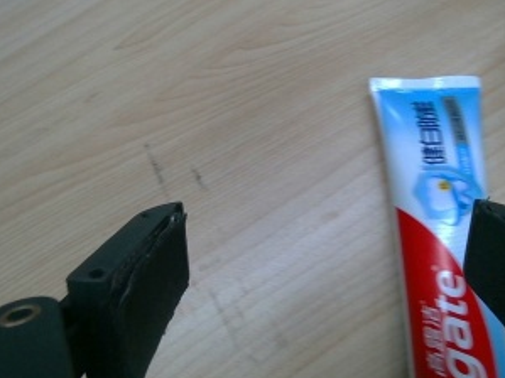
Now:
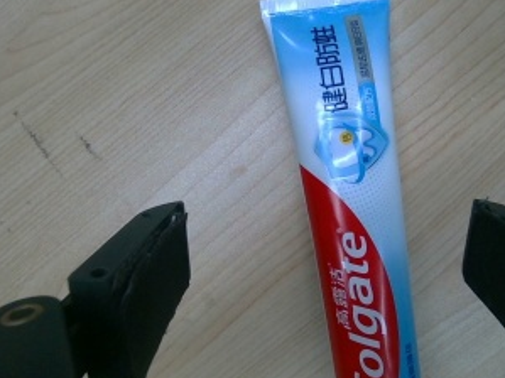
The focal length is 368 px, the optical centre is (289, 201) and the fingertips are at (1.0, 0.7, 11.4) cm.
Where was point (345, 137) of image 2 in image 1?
[443, 185]
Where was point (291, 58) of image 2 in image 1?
[394, 120]
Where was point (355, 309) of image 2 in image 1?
[451, 353]
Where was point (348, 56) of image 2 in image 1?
[446, 123]
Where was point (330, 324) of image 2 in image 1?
[418, 370]
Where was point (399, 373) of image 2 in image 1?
out of view
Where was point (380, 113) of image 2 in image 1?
[475, 170]
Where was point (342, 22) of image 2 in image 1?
[439, 100]
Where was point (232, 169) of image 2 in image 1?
[325, 213]
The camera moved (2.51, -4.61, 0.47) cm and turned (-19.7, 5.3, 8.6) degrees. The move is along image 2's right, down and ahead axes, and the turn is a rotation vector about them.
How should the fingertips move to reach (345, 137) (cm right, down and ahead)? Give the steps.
In image 1: (443, 185)
Lens distortion: small
With the camera's turn undone = (443, 185) rotated by (19.7, -5.3, -8.6) degrees = (402, 32)
Parallax in y = 32 - 137 = -105 px
Pixels from centre = 32 - 201 = -169 px
Depth = (focal length * move down - pixels from centre * move ahead) / parallax = (368 * (-4.61) - (-169) * 0.47) / (-105) = (-1696.48 - (-79.43)) / (-105) = -1617.05 / (-105) = 15.4 cm
Right of the camera = (x - centre x) * depth / focal length = (345 - 289) * 15.4 / 368 = 2.3 cm
Down from the camera = (y - centre y) * depth / focal length = (137 - 201) * 15.4 / 368 = -2.7 cm
From the fingertips = (right, down, depth) - fingertips = (2.3, -2.7, 15.4) - (1.0, 0.7, 11.4) = (1.3, -3.4, 4.0) cm
Would closing now pinch that exact spot? no
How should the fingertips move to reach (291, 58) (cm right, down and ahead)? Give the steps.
In image 1: (394, 120)
Lens distortion: small
With the camera's turn undone = (394, 120) rotated by (19.7, -5.3, -8.6) degrees = (346, -41)
Parallax in y = -41 - 58 = -99 px
Pixels from centre = -41 - 201 = -242 px
Depth = (focal length * move down - pixels from centre * move ahead) / parallax = (368 * (-4.61) - (-242) * 0.47) / (-99) = (-1696.48 - (-113.74)) / (-99) = -1582.74 / (-99) = 16.0 cm
Right of the camera = (x - centre x) * depth / focal length = (291 - 289) * 16.0 / 368 = 0.1 cm
Down from the camera = (y - centre y) * depth / focal length = (58 - 201) * 16.0 / 368 = -6.2 cm
From the fingertips = (right, down, depth) - fingertips = (0.1, -6.2, 16.0) - (1.0, 0.7, 11.4) = (-0.9, -6.9, 4.6) cm
Would closing now pinch that exact spot? no
